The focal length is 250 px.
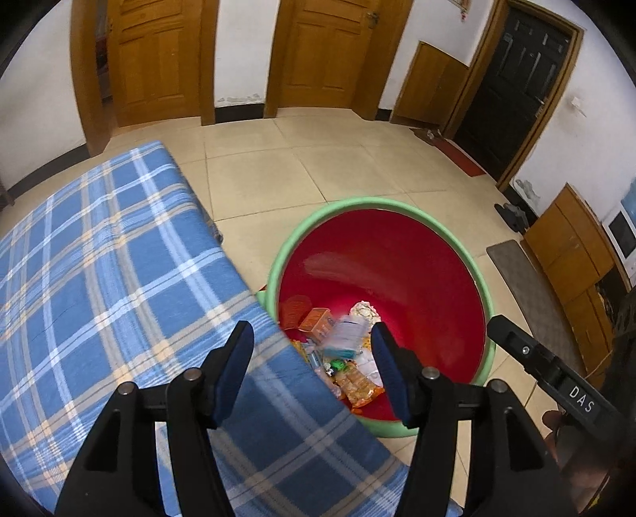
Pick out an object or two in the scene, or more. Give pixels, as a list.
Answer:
- table [98, 279]
- wooden cabinet [576, 246]
- grey mat [529, 293]

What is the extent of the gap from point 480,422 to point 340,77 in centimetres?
227.3

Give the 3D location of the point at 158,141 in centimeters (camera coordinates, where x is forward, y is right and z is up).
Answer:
(26.8, -22.7, 17.6)

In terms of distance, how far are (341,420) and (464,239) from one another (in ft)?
4.286

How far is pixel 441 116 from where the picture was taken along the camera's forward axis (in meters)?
1.996

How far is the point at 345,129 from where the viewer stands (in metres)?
1.622

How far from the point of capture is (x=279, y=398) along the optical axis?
0.428 feet

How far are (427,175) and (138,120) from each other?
87.01 inches

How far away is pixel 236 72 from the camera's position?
45.08 inches

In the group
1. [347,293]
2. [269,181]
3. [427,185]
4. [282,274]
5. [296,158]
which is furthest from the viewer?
[427,185]

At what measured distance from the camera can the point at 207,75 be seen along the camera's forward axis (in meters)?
1.081

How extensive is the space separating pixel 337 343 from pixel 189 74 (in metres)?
1.858

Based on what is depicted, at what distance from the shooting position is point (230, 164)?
45.07 inches

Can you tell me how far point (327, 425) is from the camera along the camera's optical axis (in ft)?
0.407

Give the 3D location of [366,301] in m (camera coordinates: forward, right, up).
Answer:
(0.433, 0.093, -0.069)

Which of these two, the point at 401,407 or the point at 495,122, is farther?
the point at 495,122

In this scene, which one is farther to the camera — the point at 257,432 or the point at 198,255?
the point at 198,255

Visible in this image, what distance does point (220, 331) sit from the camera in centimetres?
14.8
